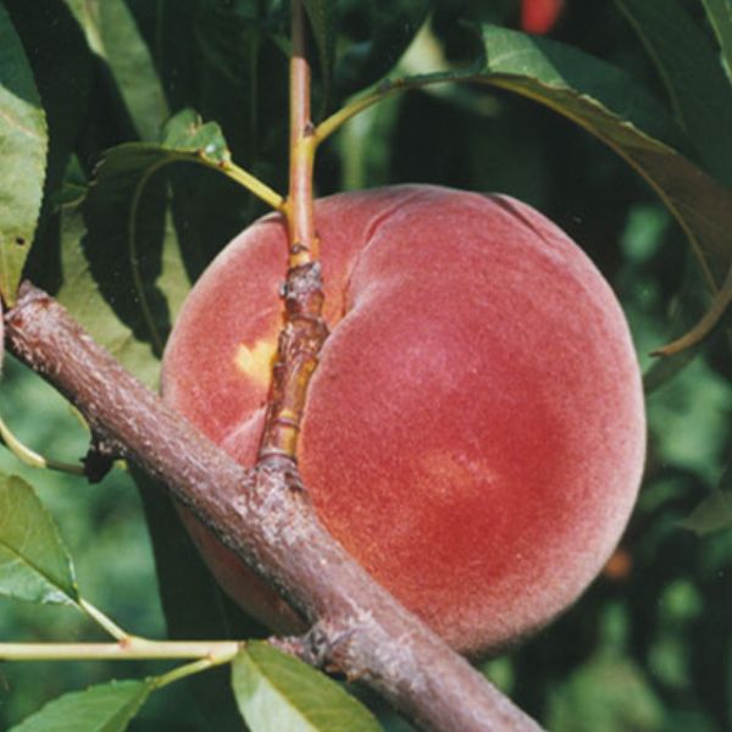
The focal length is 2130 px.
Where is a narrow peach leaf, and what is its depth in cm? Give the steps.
Position in the image: (293, 696)
Edges: (232, 671), (378, 730)
Size in the image = √((378 - 232)² + (730 - 671)²) = 157 px
Actual size ≈ 2.2 cm
Depth = focal length · actual size / size in the image = 2130 · 2.2 / 157 = 29.8 cm
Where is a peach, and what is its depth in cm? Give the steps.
Position in the image: (433, 401)
Edges: (243, 233), (609, 555)
Size in the image = √((609 - 243)² + (555 - 233)²) = 487 px
Actual size ≈ 7.8 cm
Depth = focal length · actual size / size in the image = 2130 · 7.8 / 487 = 34.1 cm
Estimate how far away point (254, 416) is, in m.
0.35
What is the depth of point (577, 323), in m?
0.35
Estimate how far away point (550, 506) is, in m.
0.34
